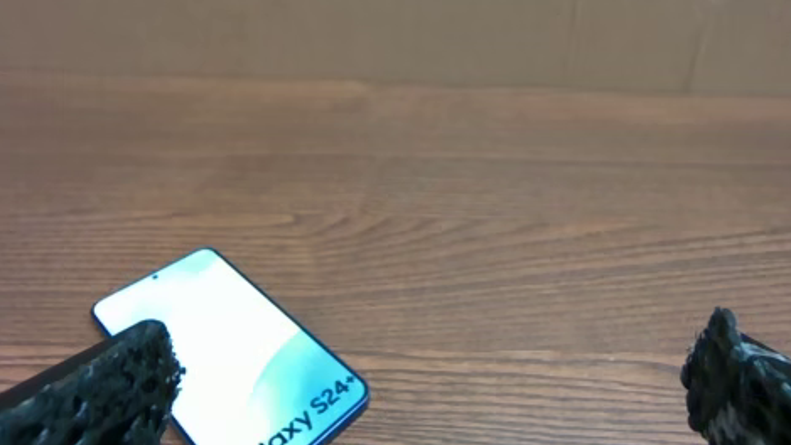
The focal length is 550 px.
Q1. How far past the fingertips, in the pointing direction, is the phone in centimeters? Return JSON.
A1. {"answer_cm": 11.3}

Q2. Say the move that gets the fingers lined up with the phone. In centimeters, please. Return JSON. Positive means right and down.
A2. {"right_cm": -8.0, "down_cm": 14.5}

